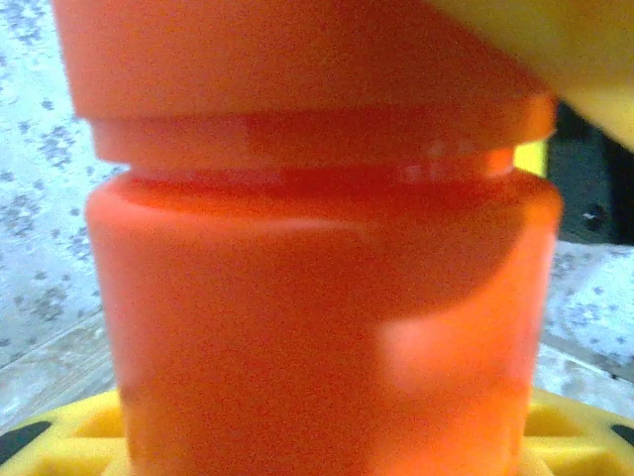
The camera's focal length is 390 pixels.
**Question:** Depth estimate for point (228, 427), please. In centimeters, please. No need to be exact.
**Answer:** About 5 centimeters

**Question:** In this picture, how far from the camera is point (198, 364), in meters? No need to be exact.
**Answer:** About 0.05 meters

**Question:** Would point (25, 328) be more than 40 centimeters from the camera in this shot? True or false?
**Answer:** True

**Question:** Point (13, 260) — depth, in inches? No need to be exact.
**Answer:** About 17 inches

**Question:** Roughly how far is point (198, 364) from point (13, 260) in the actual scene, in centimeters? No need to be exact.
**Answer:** About 51 centimeters

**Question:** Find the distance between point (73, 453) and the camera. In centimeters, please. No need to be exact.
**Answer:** About 6 centimeters

